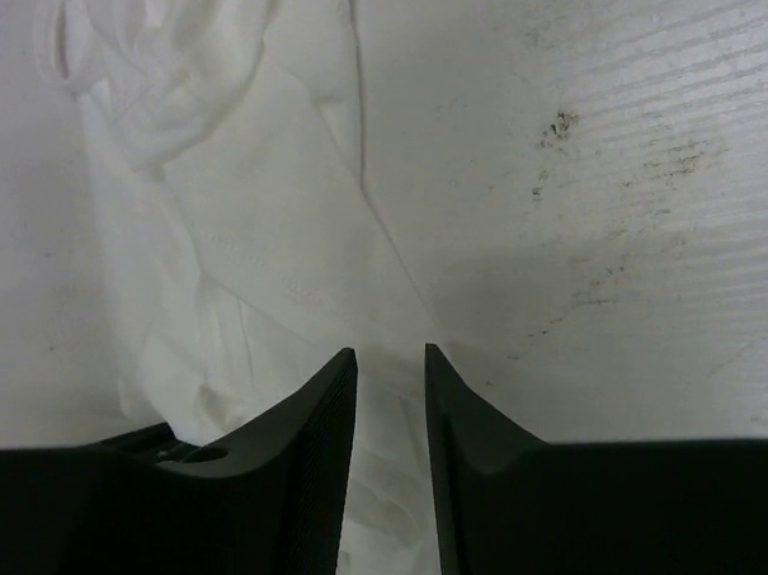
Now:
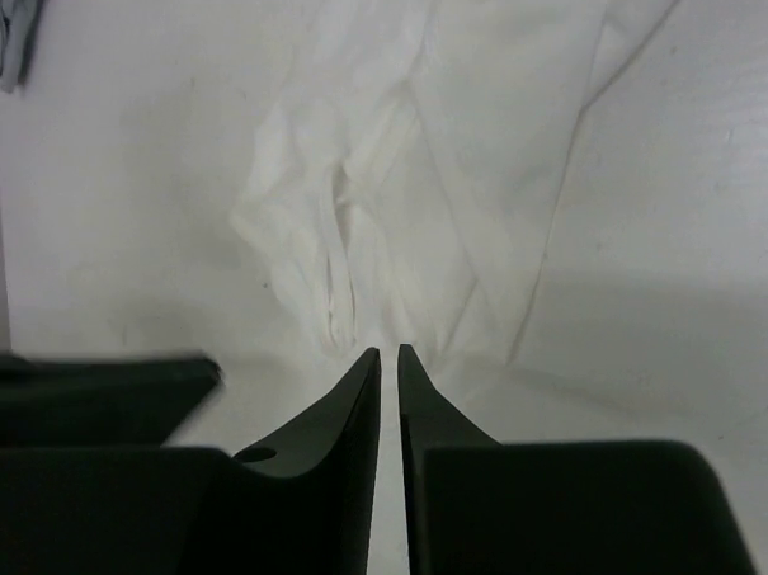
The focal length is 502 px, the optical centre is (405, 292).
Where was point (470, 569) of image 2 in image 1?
on the gripper
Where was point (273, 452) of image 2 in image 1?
on the gripper
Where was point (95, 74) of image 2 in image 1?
out of view
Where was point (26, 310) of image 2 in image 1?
out of view
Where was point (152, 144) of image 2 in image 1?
out of view
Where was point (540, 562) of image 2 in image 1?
on the gripper
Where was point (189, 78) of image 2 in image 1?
out of view
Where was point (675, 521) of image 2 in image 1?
on the gripper
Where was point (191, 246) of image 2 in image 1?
out of view
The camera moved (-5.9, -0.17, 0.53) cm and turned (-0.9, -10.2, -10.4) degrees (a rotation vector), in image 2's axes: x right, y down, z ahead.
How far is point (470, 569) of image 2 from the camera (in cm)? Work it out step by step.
Match in image 1: it moves with the camera, so can't triangulate
Depth by eye ≈ 2.9 cm
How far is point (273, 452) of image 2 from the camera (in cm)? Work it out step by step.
Match in image 1: it moves with the camera, so can't triangulate
Depth by eye ≈ 7.5 cm
